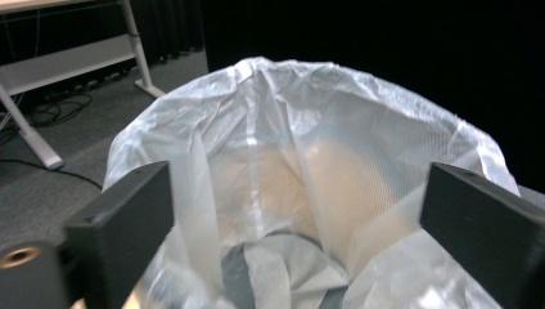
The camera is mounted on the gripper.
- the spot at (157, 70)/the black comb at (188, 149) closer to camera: Not found.
